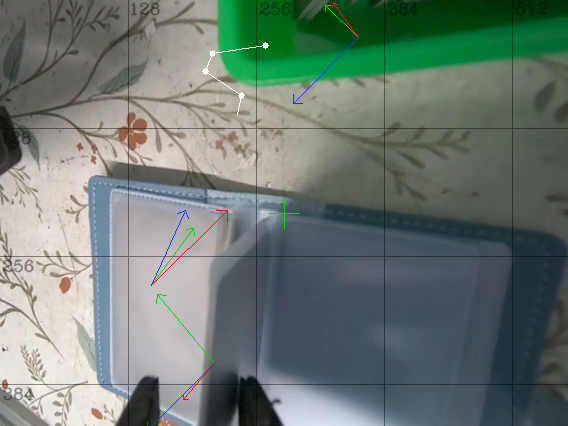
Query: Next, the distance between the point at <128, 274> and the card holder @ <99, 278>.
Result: Close to 21 mm.
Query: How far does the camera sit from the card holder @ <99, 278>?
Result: Its depth is about 138 mm.
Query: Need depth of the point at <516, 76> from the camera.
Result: Looks like 103 mm.
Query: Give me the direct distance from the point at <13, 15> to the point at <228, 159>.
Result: Around 142 mm.
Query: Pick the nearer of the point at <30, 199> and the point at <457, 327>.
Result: The point at <457, 327>, I think.
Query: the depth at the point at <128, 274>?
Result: It's 131 mm away.
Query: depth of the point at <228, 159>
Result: Depth: 124 mm.
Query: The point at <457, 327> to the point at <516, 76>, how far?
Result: The distance is about 65 mm.
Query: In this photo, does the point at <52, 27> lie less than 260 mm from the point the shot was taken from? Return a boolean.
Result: True
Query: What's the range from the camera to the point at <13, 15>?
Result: It's roughly 138 mm from the lens.
